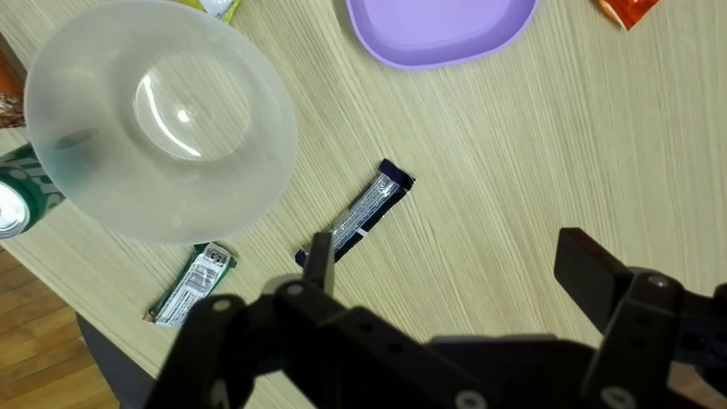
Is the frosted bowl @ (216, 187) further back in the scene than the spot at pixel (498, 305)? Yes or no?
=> No
